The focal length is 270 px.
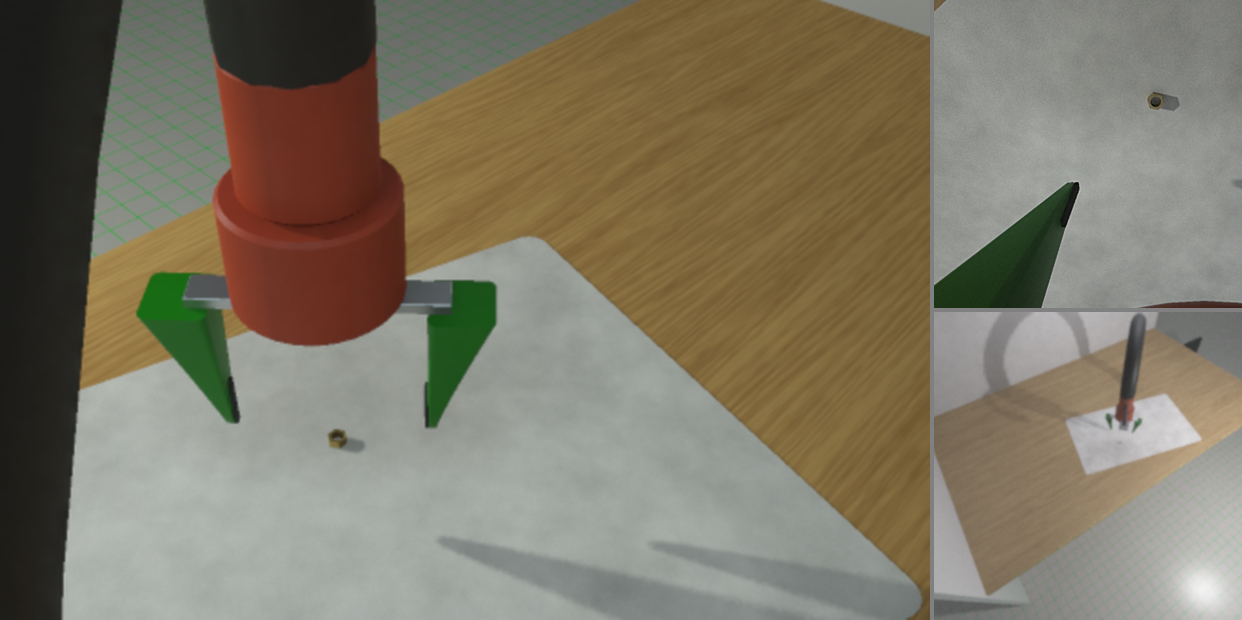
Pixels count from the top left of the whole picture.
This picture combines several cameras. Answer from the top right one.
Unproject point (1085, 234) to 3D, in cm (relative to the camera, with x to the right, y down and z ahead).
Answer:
(0.1, 6.8, 23.5)

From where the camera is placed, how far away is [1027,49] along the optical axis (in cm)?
17.0

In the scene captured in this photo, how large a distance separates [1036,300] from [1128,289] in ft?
0.620

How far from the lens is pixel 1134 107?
17.3 centimetres

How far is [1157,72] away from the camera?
0.524ft

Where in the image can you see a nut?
(1154,106)

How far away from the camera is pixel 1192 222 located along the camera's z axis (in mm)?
209

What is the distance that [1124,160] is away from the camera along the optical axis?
0.193 metres

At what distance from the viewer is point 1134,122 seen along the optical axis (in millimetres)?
178

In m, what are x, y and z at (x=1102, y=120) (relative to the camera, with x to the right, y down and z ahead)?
(0.011, -0.023, 0.182)

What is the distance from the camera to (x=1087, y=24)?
15.6 centimetres

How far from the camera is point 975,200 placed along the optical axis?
237mm
